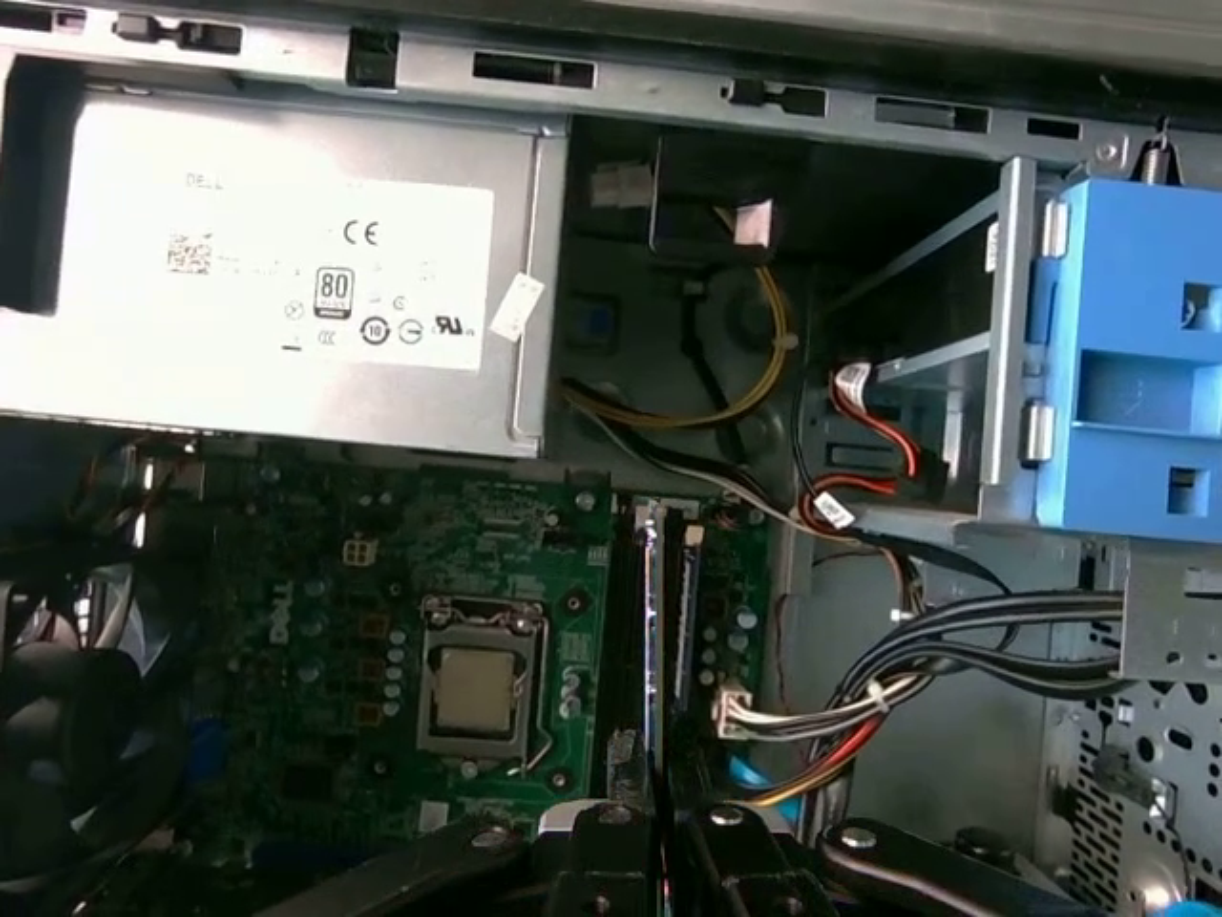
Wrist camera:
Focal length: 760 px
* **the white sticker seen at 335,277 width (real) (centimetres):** 4
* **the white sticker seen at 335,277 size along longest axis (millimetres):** 79
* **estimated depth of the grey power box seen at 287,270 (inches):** 7
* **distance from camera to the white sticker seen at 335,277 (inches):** 7
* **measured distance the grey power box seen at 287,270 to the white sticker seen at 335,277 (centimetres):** 1
